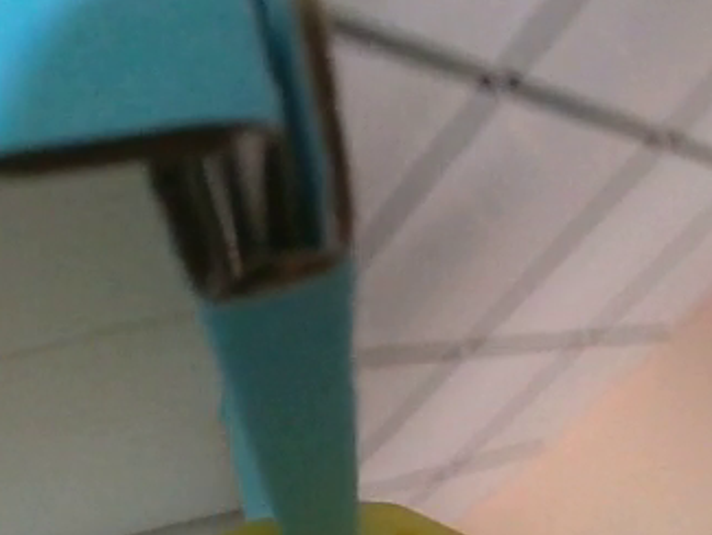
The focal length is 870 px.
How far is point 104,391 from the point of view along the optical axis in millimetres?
201

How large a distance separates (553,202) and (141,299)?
135 mm

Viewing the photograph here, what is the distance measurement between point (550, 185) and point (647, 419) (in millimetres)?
269

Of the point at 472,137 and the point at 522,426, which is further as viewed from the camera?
the point at 522,426

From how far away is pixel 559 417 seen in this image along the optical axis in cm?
48.8

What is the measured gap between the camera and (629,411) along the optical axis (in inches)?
19.09

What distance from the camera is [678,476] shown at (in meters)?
0.469

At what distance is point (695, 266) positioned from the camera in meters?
0.405

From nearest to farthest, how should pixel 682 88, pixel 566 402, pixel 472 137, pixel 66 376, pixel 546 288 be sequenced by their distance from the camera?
pixel 66 376
pixel 472 137
pixel 682 88
pixel 546 288
pixel 566 402

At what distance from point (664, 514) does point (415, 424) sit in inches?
7.70

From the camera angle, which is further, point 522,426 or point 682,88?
point 522,426

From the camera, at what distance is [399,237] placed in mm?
225

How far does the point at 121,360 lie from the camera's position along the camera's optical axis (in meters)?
0.195

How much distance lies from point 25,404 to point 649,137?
0.192m

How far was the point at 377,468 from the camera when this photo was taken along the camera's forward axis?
0.370 m

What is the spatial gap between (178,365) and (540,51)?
0.371 ft

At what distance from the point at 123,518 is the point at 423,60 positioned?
0.562 feet

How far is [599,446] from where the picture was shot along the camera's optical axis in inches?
19.54

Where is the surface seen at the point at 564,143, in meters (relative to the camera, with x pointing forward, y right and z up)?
(0.236, 0.056, 0.034)

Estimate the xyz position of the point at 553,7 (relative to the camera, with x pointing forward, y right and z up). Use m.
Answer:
(0.185, 0.042, 0.055)

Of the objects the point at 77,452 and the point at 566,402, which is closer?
the point at 77,452

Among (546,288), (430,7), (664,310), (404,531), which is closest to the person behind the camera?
(404,531)

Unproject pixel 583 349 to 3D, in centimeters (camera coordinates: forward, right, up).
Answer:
(40.8, 10.4, -3.8)
